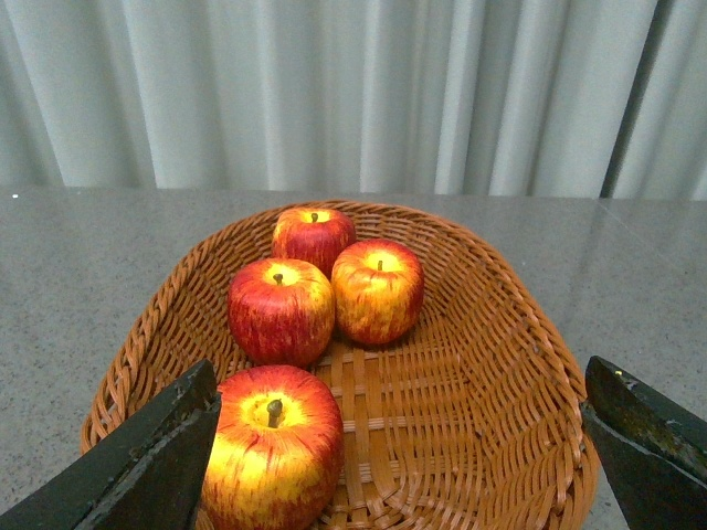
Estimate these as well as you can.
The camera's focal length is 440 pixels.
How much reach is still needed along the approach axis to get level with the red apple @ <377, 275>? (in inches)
6.9
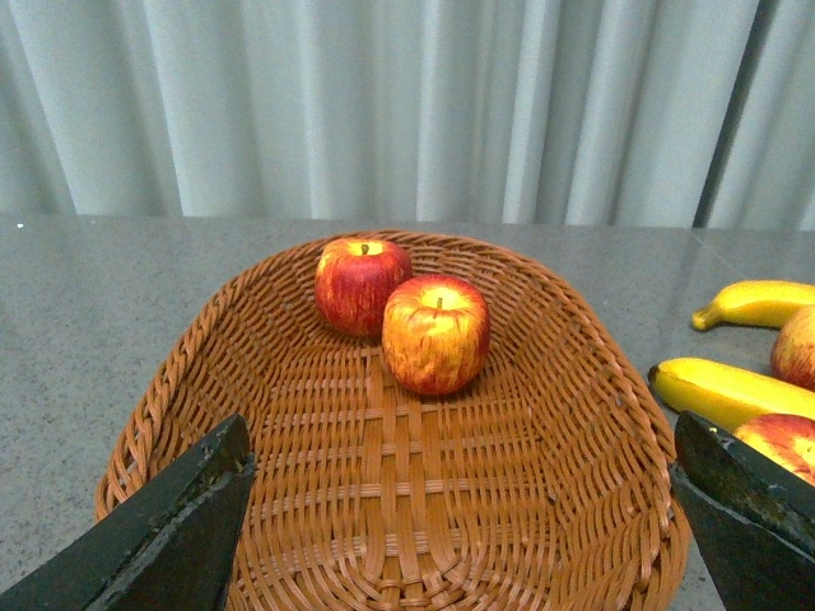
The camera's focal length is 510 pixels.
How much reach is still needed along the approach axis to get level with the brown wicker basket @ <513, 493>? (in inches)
4.0
